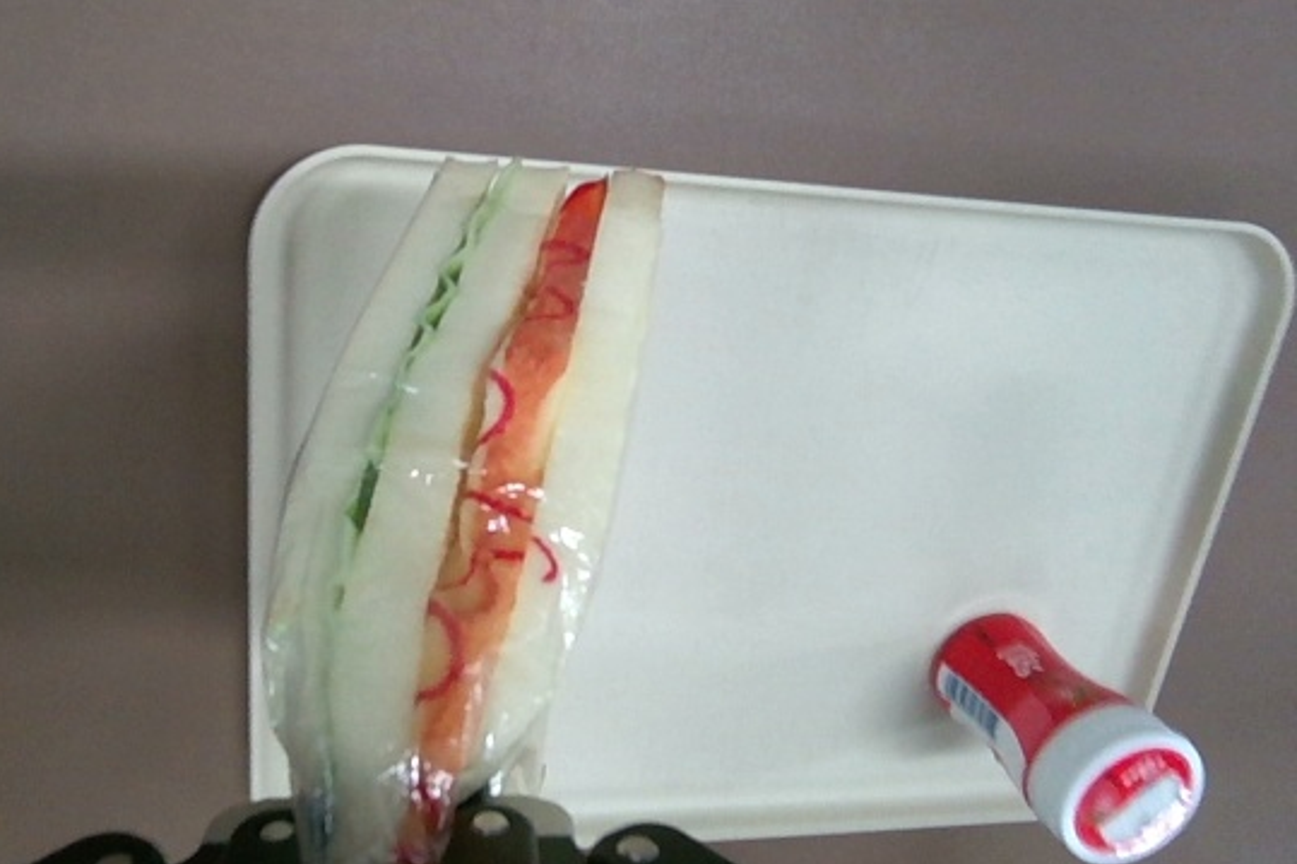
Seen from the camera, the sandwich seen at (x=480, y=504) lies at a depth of 13cm.
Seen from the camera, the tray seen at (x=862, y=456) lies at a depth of 35cm.
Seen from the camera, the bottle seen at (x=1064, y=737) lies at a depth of 33cm.
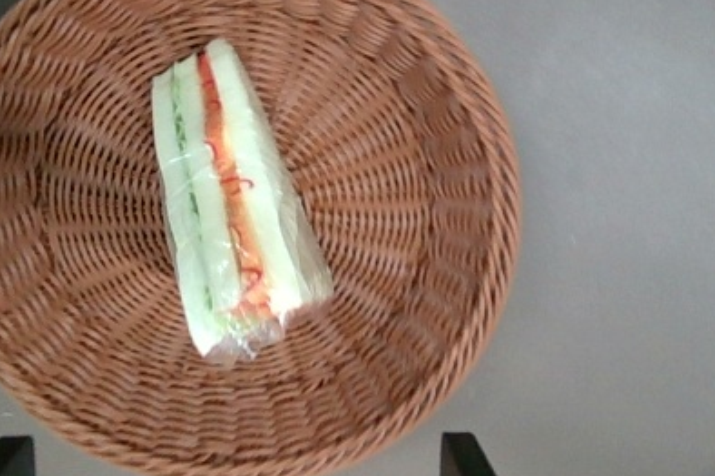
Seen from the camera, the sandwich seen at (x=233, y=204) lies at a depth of 31cm.
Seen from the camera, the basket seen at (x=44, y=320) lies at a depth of 38cm.
